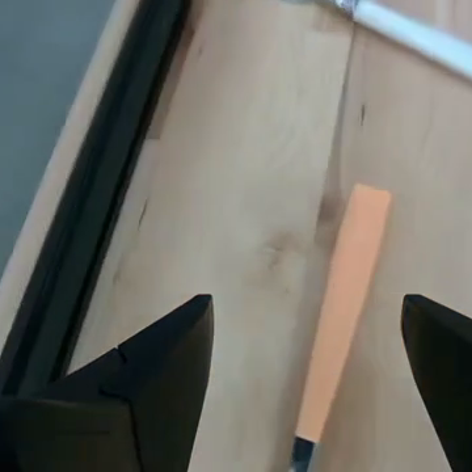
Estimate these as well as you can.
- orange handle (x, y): (344, 308)
